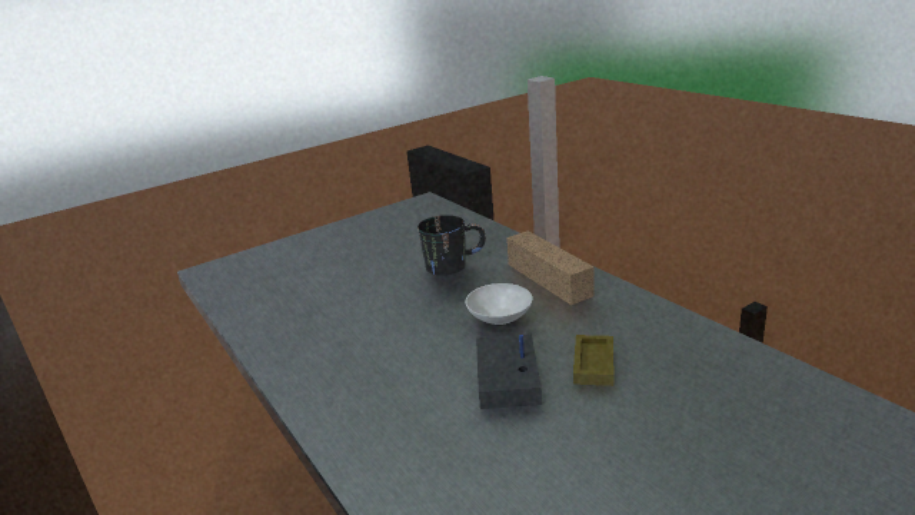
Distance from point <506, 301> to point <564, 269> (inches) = 3.7
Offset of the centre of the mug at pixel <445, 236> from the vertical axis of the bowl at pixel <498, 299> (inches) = 7.7
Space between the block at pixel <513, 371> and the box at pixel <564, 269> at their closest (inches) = 4.9
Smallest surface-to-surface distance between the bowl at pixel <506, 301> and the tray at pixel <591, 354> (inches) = 3.1
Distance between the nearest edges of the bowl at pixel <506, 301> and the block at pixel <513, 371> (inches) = 1.6
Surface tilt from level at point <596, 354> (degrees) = 0
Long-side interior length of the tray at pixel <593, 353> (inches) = 2.7
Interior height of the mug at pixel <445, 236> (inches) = 2.8
